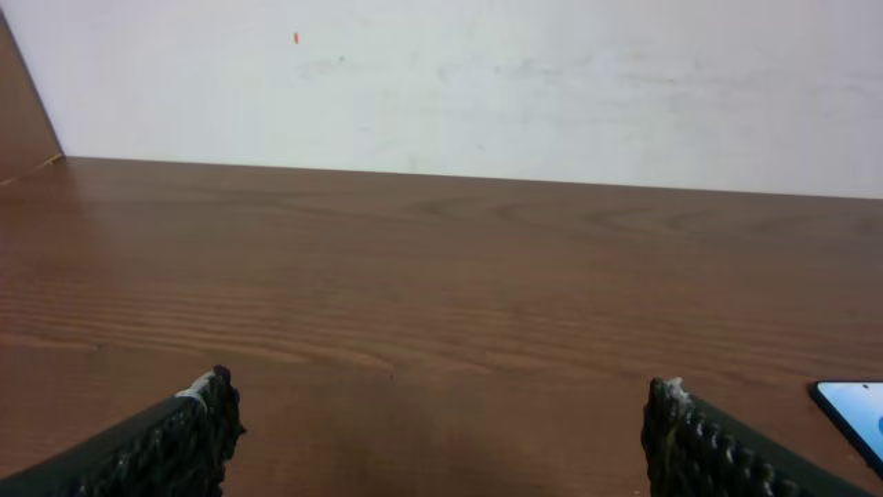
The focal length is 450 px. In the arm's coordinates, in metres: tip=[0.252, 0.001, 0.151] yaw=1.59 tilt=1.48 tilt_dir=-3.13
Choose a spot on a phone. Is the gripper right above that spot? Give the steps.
Phone: pixel (847, 399)
Going straight down, the gripper lands: below the picture
Gap right in the picture ≈ 0.277 m
Gap up in the picture ≈ 0.137 m
Picture right, in the arm's axes = (cos(yaw), sin(yaw)) = (cos(1.59), sin(1.59)) = (-0.019, 1.000)
Picture up, in the arm's axes = (-sin(yaw), cos(yaw)) = (-1.000, -0.019)
Move = gap right × picture right + gap up × picture up = 0.277 × (-0.019, 1.000) + 0.137 × (-1.000, -0.019) = (-0.142, 0.274) m
Goal = tip + move = (0.252, 0.001) + (-0.142, 0.274) = (0.110, 0.275) m
Distance to move = √((-0.142)² + 0.274²) = 0.309 m
Lined up (within 0.02 m)? 0.309 ≥ 0.02, so no
